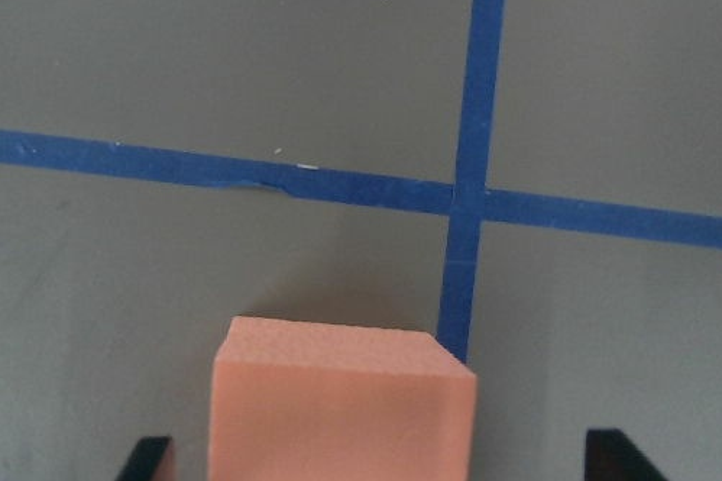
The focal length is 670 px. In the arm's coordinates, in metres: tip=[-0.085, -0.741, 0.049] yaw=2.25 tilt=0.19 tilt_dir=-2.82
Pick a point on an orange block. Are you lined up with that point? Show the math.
Orange block: at (340, 422)
Spot straight below the gripper: (375, 448)
Offset right in the image ≈ -0.010 m
Offset up in the image ≈ 0.010 m
Image right, in the arm's axes = (cos(yaw), sin(yaw)) = (cos(2.25), sin(2.25)) = (-0.628, 0.778)
Image up, in the arm's axes = (-sin(yaw), cos(yaw)) = (-0.778, -0.628)
Move = offset right * image right + offset up * image up = -0.010 * (-0.628, 0.778) + 0.010 * (-0.778, -0.628) = (-0.002, -0.014) m
Target = tip + move = (-0.085, -0.741) + (-0.002, -0.014) = (-0.087, -0.755) m
Distance to move = sqrt((-0.002)^2 + (-0.014)^2) = 0.014 m
Lined up (within 0.02 m)? 0.014 < 0.02, so yes
